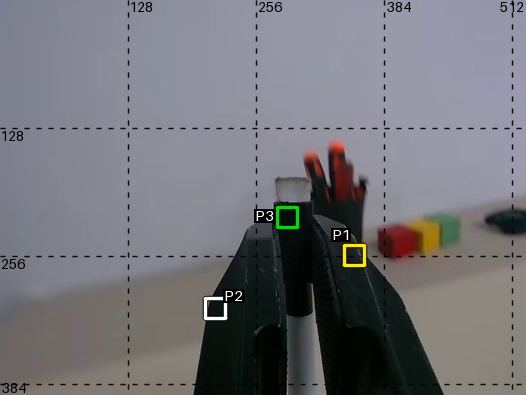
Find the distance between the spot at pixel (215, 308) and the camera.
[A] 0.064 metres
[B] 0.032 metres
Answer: [A] 0.064 metres
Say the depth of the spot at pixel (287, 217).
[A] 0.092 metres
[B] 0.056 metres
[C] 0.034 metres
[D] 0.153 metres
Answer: [A] 0.092 metres
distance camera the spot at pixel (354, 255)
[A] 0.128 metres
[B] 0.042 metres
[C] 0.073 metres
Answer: [C] 0.073 metres
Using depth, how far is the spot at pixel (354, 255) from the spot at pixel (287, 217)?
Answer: 0.025 metres
